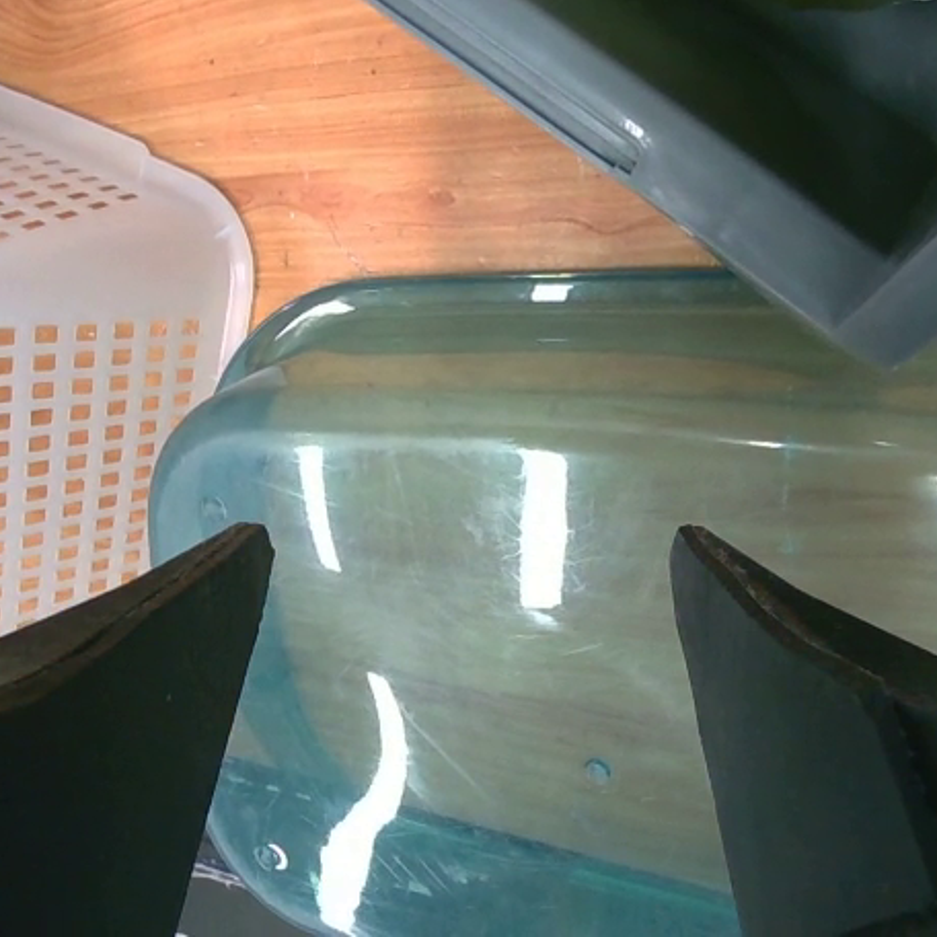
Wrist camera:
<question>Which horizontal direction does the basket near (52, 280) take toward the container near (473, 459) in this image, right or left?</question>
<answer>Right.</answer>
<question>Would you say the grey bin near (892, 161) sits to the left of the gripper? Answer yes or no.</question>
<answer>No.</answer>
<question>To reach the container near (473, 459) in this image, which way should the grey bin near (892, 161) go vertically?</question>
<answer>Down.</answer>
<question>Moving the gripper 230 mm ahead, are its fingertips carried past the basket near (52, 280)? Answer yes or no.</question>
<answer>Yes.</answer>
